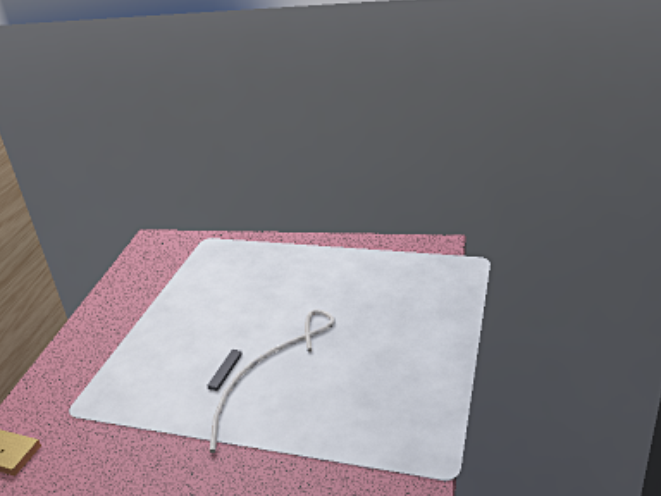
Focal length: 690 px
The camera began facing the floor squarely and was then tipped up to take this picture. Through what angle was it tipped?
around 58 deg

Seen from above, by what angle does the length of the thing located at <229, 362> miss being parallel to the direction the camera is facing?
around 23 deg

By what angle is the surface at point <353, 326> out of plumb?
around 90 deg

